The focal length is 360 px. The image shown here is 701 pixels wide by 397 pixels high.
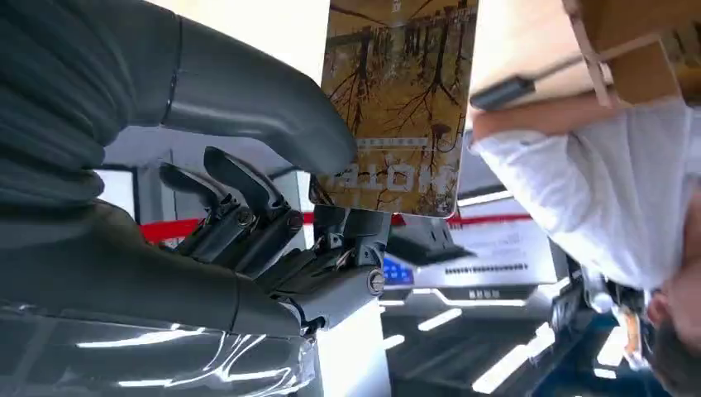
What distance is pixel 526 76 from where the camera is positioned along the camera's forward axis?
0.47 metres

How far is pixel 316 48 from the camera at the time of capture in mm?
316

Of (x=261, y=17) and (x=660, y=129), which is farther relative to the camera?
(x=660, y=129)

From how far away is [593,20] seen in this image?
0.490ft

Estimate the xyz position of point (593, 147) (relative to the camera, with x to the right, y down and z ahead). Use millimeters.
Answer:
(384, -85, 562)

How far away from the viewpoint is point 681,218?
53.7 centimetres

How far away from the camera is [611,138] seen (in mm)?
568

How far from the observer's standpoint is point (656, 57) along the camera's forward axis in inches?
5.84

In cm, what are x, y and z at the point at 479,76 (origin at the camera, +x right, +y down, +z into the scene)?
(16.0, -15.6, 44.5)

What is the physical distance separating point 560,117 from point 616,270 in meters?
0.25

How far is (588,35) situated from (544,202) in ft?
1.51

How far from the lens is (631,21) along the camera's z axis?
144 mm

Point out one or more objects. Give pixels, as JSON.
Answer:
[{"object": "card", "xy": [398, 108]}]

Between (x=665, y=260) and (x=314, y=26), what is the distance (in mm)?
604

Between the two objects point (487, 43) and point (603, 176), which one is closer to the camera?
point (487, 43)

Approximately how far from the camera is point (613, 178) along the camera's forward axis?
54.9cm

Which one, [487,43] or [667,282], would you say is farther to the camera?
[667,282]
